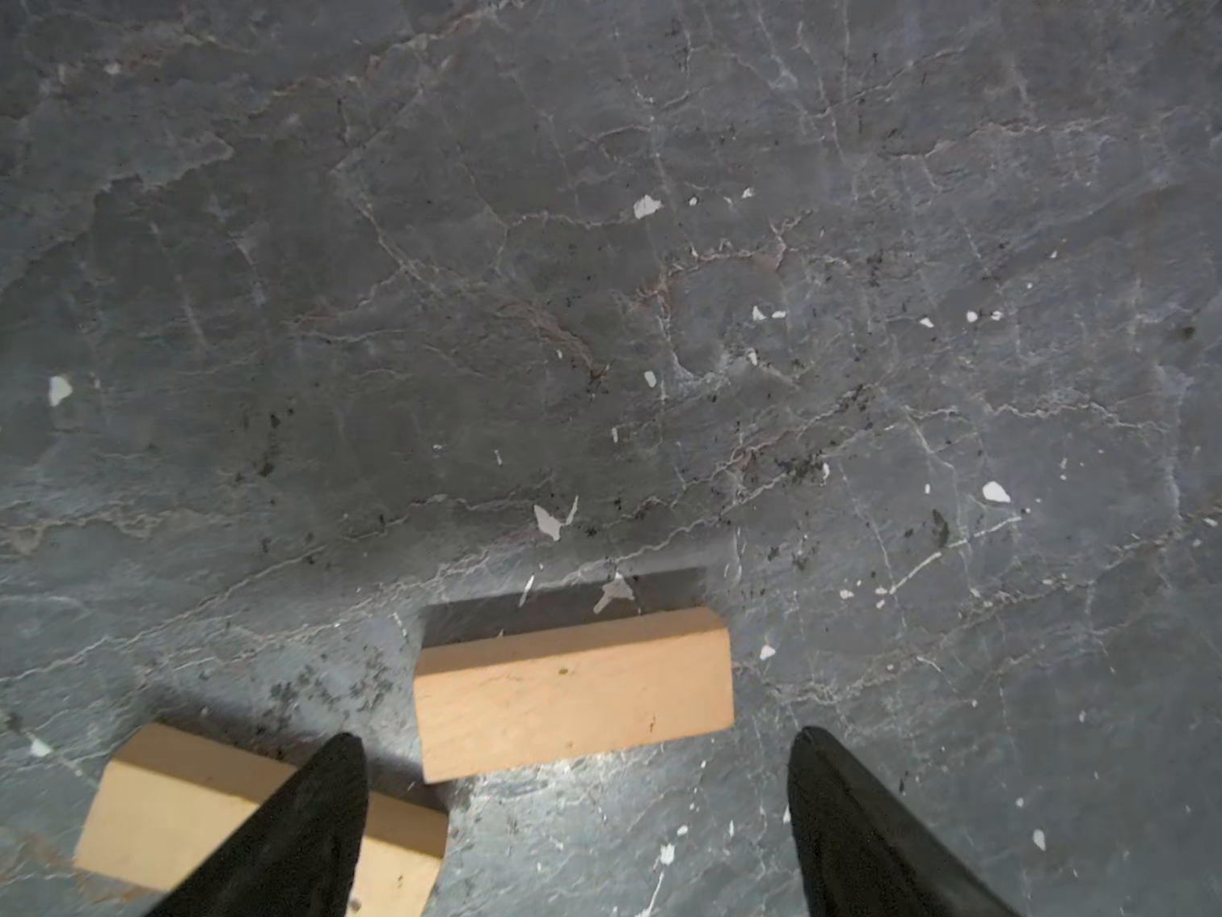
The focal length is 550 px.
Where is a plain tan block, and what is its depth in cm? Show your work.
Position in the image: (529, 699)
Opposite edges: (417, 717), (730, 668)
Size in pixels = √((730 − 417)² + (717 − 668)²) = 317 px
Real size ≈ 7.5 cm
Depth = focal length × real size ÷ size in pixels = 550 × 7.5 ÷ 317 = 13.0 cm
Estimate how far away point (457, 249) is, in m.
0.127
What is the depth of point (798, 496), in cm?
14.5
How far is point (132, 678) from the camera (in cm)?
12.6
